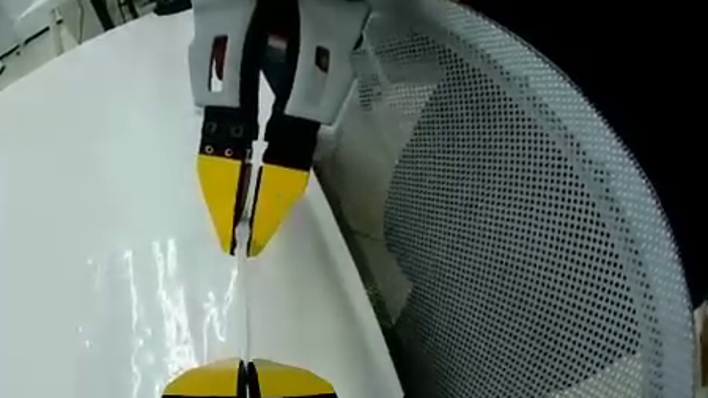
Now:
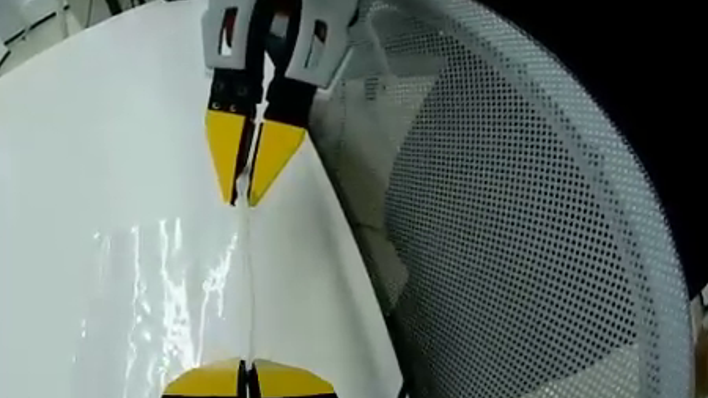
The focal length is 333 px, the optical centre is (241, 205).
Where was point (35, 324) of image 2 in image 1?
[36, 346]
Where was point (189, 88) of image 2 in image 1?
[182, 105]
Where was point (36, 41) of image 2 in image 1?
[31, 56]
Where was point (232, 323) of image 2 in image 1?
[231, 342]
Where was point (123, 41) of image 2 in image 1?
[116, 58]
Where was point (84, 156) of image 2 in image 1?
[79, 176]
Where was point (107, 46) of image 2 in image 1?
[100, 62]
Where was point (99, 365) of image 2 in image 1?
[101, 386]
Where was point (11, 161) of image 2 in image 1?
[7, 181]
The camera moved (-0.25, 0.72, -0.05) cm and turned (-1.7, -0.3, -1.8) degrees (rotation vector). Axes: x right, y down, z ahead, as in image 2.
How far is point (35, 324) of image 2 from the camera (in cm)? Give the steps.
Match in image 1: (36, 346)
Lens distortion: too large to triangulate
Depth ≈ 26.3 cm
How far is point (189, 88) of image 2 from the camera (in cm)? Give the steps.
Match in image 1: (182, 105)
Lens distortion: small
Corrected for the turn = (182, 105) rotated by (1.7, 0.3, 1.8) degrees = (187, 92)
Parallax in y = 92 − 88 = 4 px, too small to triangulate
Depth ≈ 40.2 cm
